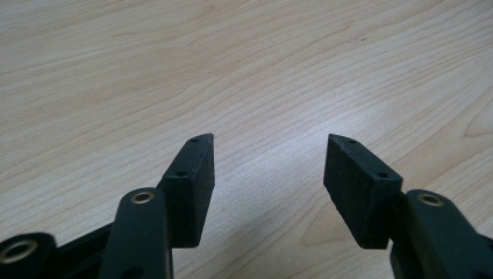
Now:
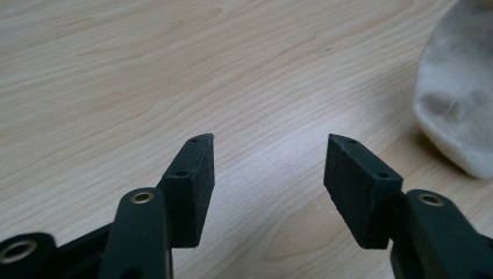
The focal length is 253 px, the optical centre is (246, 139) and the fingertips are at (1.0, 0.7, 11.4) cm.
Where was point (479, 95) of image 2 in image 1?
out of view
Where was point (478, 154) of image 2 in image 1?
out of view
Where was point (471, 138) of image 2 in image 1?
out of view
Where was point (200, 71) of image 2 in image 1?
[233, 56]
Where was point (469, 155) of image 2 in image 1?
out of view
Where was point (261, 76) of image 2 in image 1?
[295, 63]
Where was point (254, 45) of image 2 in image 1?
[287, 33]
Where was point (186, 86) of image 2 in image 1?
[220, 70]
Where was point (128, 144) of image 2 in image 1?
[163, 125]
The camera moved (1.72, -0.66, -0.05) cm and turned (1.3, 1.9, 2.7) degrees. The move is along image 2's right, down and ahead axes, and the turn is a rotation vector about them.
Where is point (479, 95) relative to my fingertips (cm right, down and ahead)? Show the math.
In image 1: out of view, so can't triangulate
Depth by eye ≈ 14.9 cm
Right of the camera ≈ 13.9 cm
Down from the camera ≈ -2.6 cm
From the fingertips = (right, down, depth) - fingertips = (13.9, -2.6, 14.9) - (1.0, 0.7, 11.4) = (12.9, -3.3, 3.5) cm
Between the fingers? no
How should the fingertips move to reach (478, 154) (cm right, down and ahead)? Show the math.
In image 1: out of view, so can't triangulate
Depth by eye ≈ 15.1 cm
Right of the camera ≈ 14.0 cm
Down from the camera ≈ 0.9 cm
From the fingertips = (right, down, depth) - fingertips = (14.0, 0.9, 15.1) - (1.0, 0.7, 11.4) = (13.0, 0.2, 3.7) cm
Between the fingers? no
